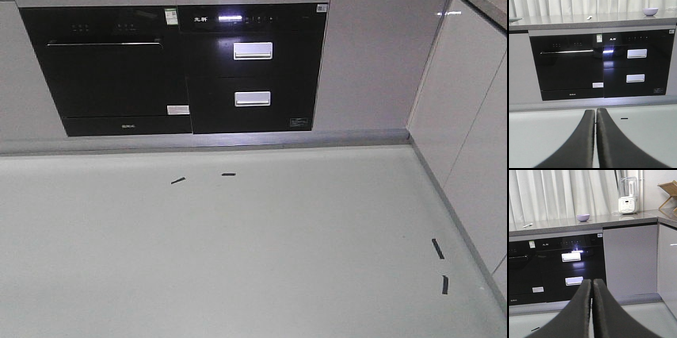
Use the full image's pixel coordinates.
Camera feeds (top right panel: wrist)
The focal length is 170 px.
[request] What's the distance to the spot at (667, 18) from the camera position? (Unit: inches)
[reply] 51.8 in
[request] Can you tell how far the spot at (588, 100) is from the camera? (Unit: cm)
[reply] 167.8 cm
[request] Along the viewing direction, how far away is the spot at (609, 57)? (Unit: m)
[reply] 1.470 m
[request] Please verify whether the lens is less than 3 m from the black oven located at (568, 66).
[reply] yes
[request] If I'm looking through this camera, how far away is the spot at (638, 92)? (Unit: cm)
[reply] 164.0 cm
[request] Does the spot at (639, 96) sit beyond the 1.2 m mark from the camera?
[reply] yes
